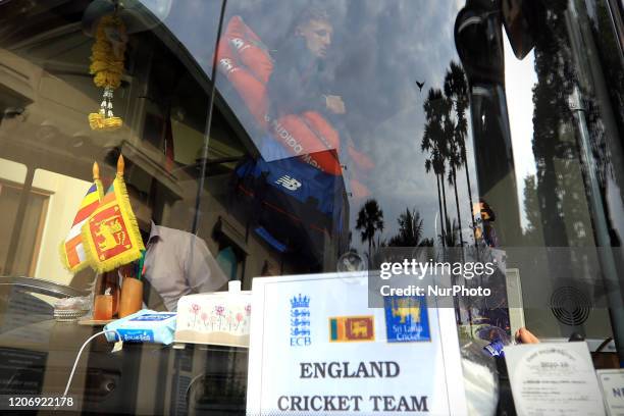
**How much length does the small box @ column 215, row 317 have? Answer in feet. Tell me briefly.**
Around 0.6 ft long.

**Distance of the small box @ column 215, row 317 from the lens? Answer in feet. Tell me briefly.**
About 5.6 ft.

